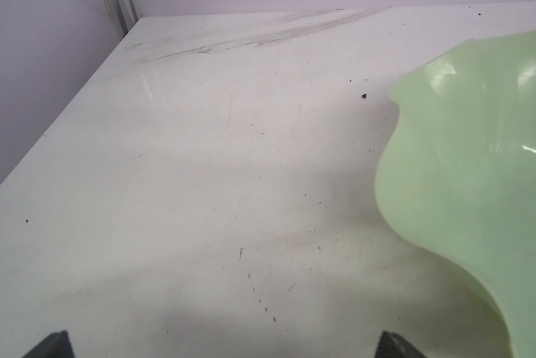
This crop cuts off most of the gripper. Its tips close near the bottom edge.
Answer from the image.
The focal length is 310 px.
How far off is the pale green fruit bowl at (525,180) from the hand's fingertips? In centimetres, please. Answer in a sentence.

The pale green fruit bowl at (525,180) sits 19.5 centimetres from the gripper's fingertips.

